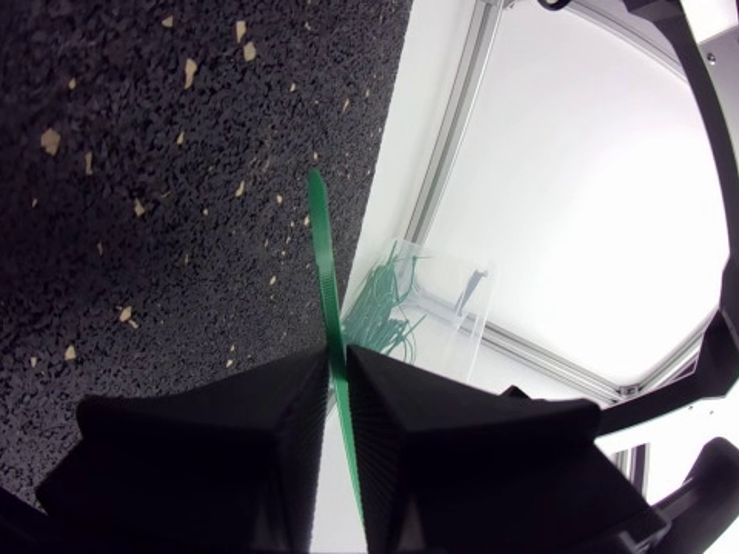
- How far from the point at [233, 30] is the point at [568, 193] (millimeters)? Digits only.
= 630
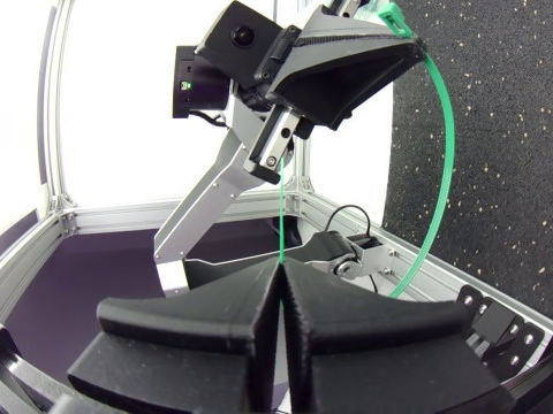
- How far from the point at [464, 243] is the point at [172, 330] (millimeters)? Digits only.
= 410
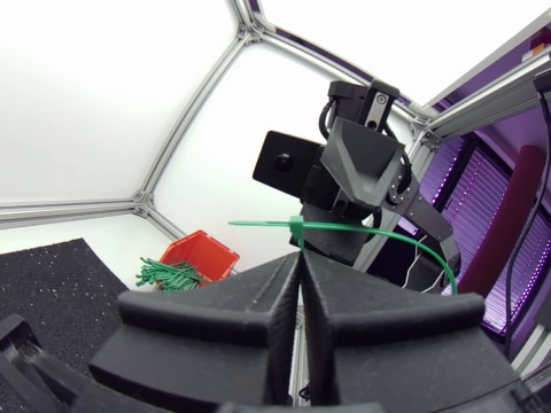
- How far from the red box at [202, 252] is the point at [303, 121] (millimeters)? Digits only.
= 507
